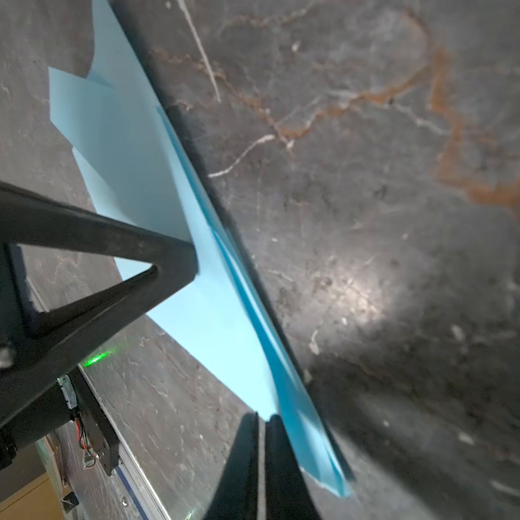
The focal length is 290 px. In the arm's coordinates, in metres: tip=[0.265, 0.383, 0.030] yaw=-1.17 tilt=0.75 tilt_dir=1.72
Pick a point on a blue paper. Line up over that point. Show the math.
Blue paper: at (168, 192)
Where the gripper would land: (286, 399)
Offset right in the image ~ -0.062 m
Offset up in the image ~ 0.066 m
Image right, in the arm's axes = (cos(yaw), sin(yaw)) = (cos(-1.17), sin(-1.17)) = (0.390, -0.921)
Image up, in the arm's axes = (-sin(yaw), cos(yaw)) = (0.921, 0.390)
Move = offset right * image right + offset up * image up = -0.062 * (0.390, -0.921) + 0.066 * (0.921, 0.390) = (0.037, 0.083) m
Goal = tip + move = (0.265, 0.383) + (0.037, 0.083) = (0.302, 0.466) m
Distance to move = sqrt(0.037**2 + 0.083**2) = 0.091 m
Lined up before the move (within 0.02 m)? 0.091 >= 0.02, so no
